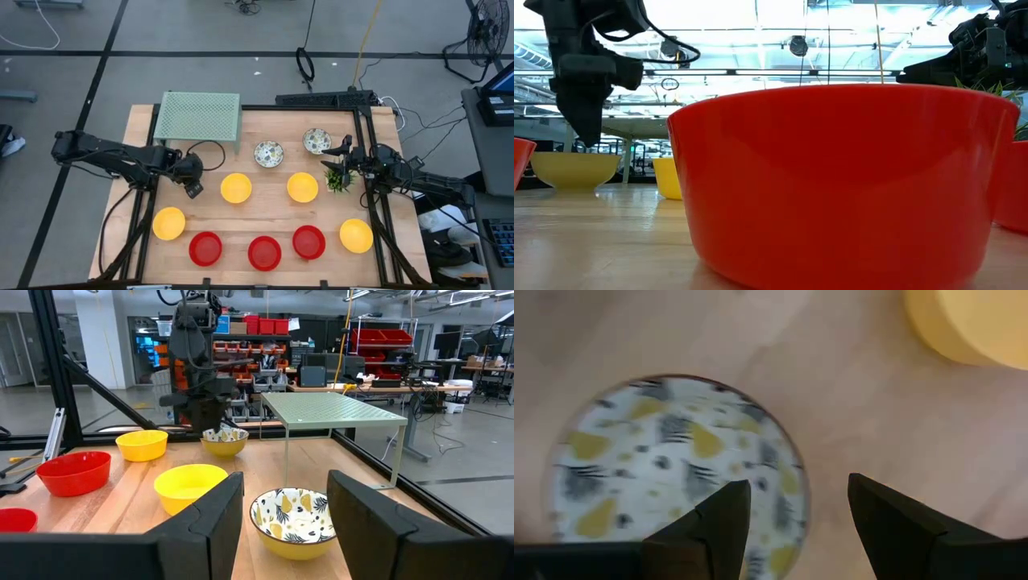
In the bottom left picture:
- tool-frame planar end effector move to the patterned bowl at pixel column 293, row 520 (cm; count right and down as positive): [4, 19]
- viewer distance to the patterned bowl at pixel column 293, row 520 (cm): 37
